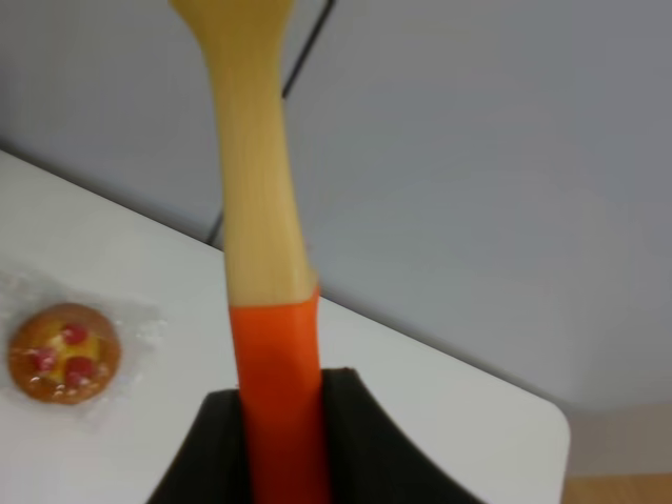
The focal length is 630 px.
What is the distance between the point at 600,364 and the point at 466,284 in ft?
0.472

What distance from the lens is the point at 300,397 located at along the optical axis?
10.0 centimetres

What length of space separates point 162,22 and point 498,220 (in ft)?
0.762

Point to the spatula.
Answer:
(257, 210)

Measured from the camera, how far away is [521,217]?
39.8 centimetres

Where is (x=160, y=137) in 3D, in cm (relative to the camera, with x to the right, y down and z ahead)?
(-12.2, -8.0, 44.3)

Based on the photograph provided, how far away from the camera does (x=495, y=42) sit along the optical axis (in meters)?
0.298

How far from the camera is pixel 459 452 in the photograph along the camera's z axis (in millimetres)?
501

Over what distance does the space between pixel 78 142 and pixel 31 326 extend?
0.139 m

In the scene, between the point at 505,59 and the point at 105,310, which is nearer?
the point at 505,59

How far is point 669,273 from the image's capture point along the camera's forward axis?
0.402 m

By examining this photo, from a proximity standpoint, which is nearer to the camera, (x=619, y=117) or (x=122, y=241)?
(x=619, y=117)

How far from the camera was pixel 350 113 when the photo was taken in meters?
0.363

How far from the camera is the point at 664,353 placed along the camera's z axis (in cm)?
48.5

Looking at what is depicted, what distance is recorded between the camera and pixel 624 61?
0.954 feet

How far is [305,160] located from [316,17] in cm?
11.5

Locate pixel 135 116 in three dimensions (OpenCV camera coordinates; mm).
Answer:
(-135, -91, 430)
